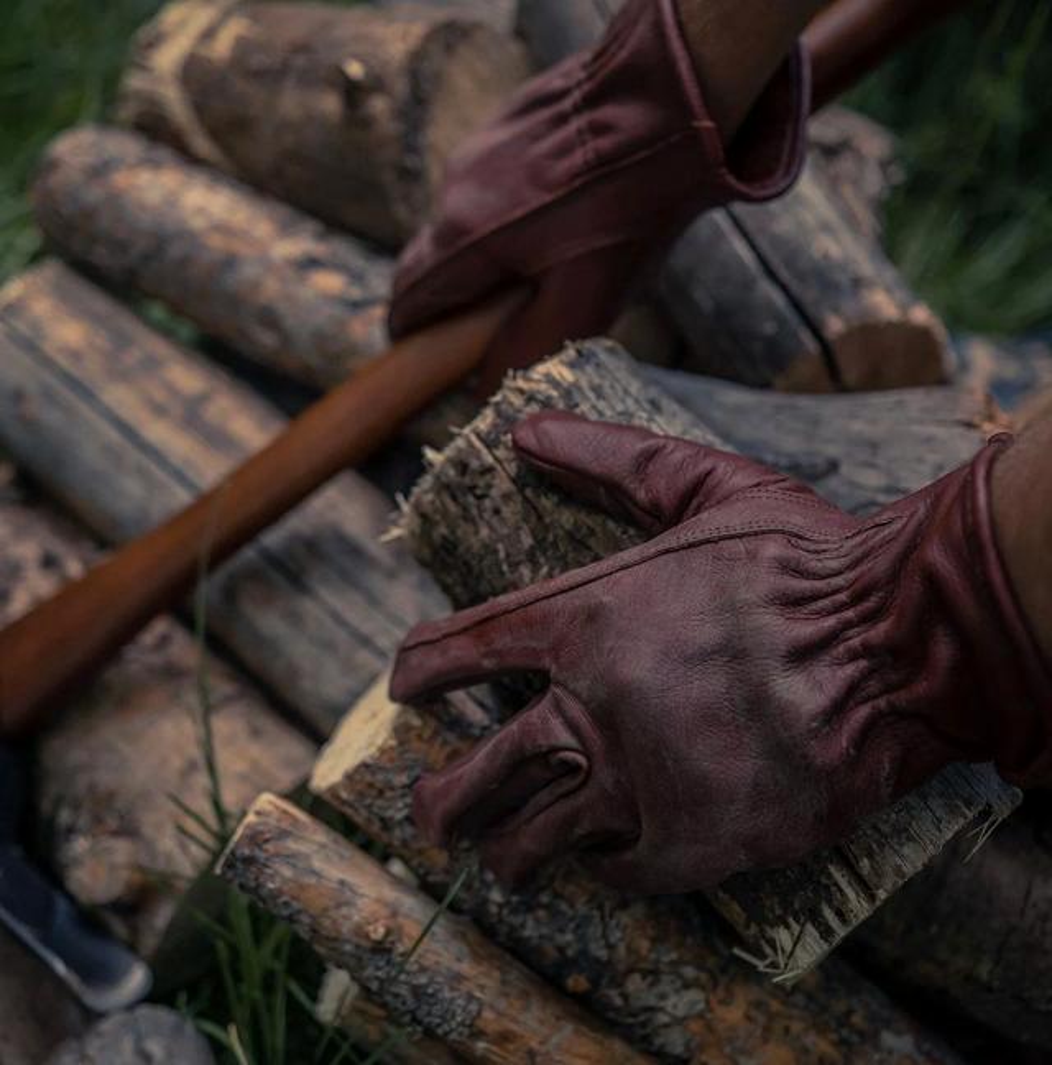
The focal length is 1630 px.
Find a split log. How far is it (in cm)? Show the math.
Pixel: (561, 533)
Edges: (492, 405), (896, 888)
Span in the image = √((896 − 492)² + (888 − 405)²) = 630 px
True span ≈ 21.8 cm
Distance = focal length × true span / span in the image = 1630 × 21.8 / 630 = 56.4 cm
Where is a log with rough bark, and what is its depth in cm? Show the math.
Pixel: (235, 260)
Edges: (38, 176), (669, 359)
Span in the image = √((669 − 38)² + (359 − 176)²) = 657 px
True span ≈ 33.7 cm
Distance = focal length × true span / span in the image = 1630 × 33.7 / 657 = 83.6 cm
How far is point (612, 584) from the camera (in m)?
0.498
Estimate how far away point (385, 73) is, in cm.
79.5
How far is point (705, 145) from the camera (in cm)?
58.0
